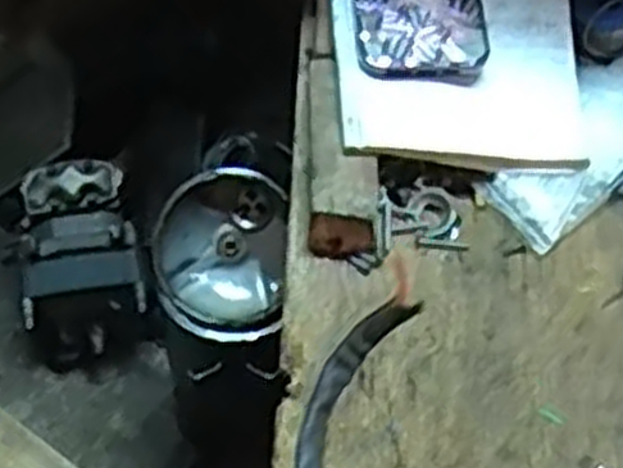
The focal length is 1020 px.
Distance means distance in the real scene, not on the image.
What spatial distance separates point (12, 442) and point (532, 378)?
36.0 centimetres

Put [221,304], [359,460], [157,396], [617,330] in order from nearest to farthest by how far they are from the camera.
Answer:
[359,460] < [617,330] < [221,304] < [157,396]

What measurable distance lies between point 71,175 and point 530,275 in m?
0.423

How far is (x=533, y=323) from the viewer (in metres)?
0.582

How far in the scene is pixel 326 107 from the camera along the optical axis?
0.621 m

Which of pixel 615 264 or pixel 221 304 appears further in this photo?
pixel 221 304

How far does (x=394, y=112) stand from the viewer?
617 mm

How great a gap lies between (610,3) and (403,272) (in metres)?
0.230

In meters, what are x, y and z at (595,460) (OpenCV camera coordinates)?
(0.150, 0.120, 0.534)

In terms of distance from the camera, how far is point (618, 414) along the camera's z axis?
0.550 meters

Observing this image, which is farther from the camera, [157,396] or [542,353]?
[157,396]

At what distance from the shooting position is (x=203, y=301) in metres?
0.740

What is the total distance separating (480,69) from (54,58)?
48.2cm

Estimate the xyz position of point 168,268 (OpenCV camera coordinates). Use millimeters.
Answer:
(-104, 25, 741)

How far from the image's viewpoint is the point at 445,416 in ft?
1.794

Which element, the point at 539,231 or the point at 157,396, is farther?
the point at 157,396

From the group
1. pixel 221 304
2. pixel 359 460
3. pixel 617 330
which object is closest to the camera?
pixel 359 460

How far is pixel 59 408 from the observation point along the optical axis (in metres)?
0.902

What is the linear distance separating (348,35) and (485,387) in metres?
0.234

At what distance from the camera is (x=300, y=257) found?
59.8cm

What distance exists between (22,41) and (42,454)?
0.467 meters

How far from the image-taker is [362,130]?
1.996 feet

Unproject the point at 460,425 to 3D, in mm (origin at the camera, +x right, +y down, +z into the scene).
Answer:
(80, 103, 543)
